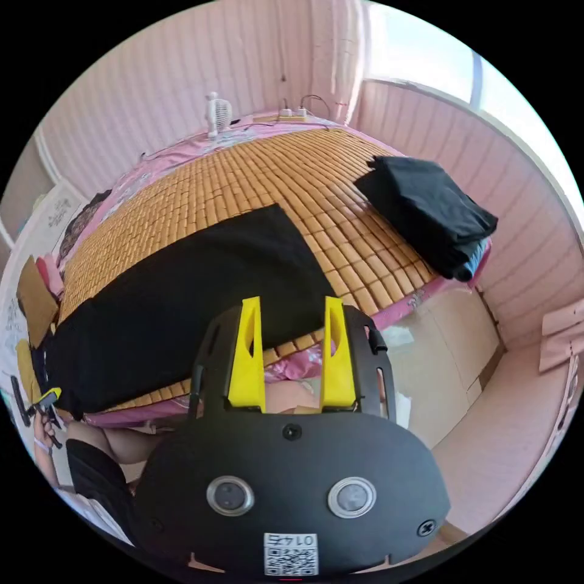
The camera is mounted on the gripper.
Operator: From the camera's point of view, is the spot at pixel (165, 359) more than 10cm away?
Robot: Yes.
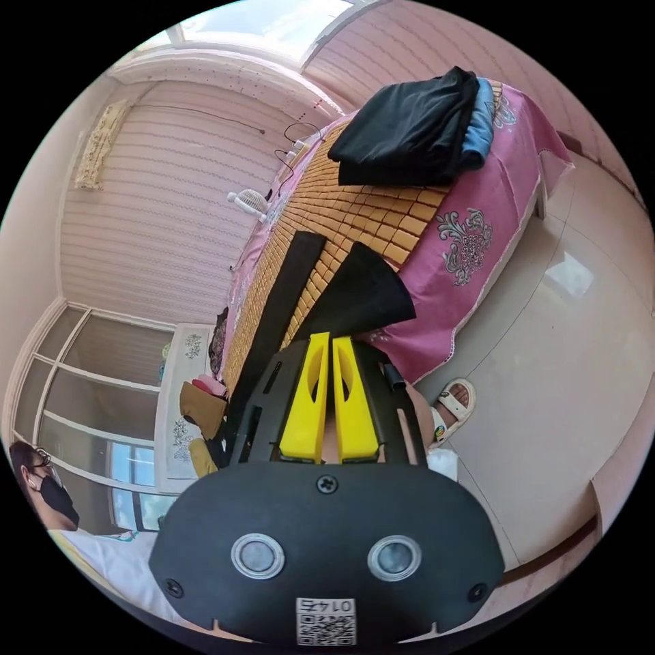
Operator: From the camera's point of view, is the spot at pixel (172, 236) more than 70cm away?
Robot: Yes.
